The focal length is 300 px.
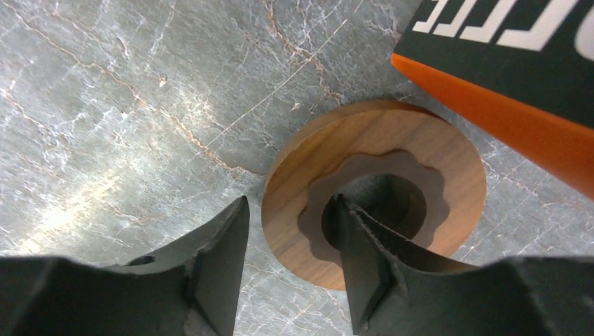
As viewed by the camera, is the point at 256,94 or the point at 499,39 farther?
the point at 256,94

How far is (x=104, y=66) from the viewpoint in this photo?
0.122 metres

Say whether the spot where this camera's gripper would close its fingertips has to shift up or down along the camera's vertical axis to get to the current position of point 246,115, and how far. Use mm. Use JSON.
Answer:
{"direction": "up", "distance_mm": 41}

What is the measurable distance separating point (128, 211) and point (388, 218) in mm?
135

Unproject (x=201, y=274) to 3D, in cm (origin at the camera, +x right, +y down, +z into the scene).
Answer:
(-2.1, 2.3, 6.7)

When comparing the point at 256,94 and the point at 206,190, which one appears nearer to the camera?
the point at 256,94

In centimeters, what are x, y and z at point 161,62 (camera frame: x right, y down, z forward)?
(-5.5, -4.4, 12.3)

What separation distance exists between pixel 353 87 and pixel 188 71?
71 millimetres

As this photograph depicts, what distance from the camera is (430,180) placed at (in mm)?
125

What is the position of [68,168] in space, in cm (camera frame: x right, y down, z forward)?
(-10.8, 0.0, 14.3)

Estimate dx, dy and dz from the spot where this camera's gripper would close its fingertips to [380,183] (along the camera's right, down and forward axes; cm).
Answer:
(4.6, -0.9, 0.8)

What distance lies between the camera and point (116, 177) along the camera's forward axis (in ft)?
0.482

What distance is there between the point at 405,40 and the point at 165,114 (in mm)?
105

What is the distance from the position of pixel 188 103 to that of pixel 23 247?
0.128 m

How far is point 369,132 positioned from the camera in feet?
0.378

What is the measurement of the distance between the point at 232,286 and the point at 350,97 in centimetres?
9.2

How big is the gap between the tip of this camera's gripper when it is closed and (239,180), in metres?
0.029

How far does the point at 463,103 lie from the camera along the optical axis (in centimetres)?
8.2

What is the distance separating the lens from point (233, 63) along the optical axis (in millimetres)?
125

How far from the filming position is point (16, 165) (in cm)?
14.1

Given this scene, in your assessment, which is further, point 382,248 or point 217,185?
point 217,185

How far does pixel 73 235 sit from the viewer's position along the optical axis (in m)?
0.162

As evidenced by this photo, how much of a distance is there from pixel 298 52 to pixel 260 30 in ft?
0.056

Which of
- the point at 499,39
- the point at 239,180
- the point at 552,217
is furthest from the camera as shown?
the point at 552,217

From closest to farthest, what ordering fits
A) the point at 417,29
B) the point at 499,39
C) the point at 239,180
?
the point at 499,39, the point at 417,29, the point at 239,180

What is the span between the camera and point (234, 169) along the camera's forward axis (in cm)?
14.9

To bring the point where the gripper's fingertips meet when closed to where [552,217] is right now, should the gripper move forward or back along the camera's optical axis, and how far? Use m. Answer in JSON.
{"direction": "forward", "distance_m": 0.030}
